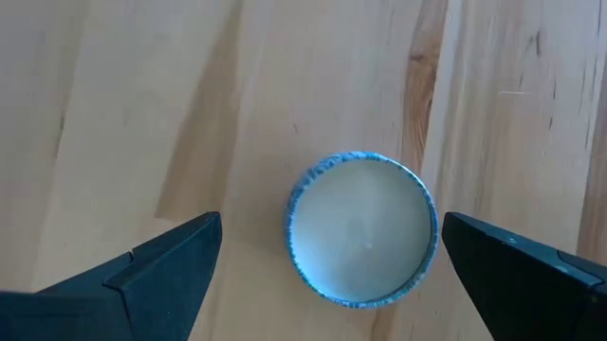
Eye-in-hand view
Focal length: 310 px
From the wrist camera view, how far is the blue-patterned candle cup at (361, 230) from the fingertips?
Answer: 0.015 m
